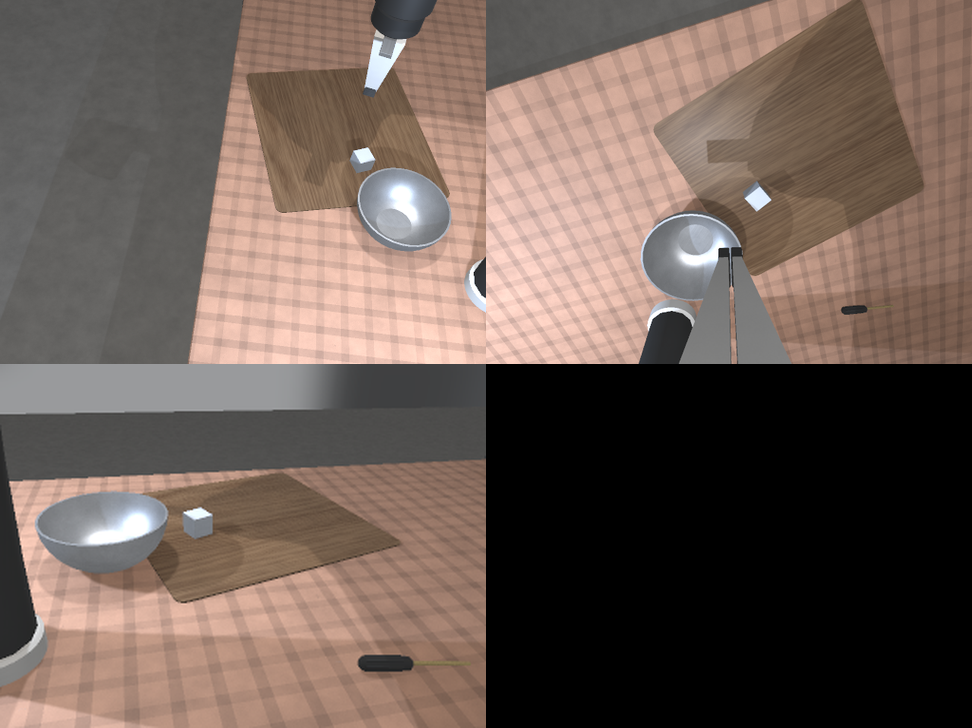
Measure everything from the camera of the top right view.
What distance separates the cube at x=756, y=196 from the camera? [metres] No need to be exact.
Depth: 0.36 m.
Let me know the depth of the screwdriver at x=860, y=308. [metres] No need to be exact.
0.47 m.
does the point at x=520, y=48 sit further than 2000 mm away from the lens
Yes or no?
no
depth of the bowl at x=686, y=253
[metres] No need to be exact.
I'd say 0.42 m.
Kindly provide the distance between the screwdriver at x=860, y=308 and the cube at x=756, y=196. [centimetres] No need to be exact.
Around 33 cm.
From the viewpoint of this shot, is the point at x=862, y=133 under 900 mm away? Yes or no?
yes
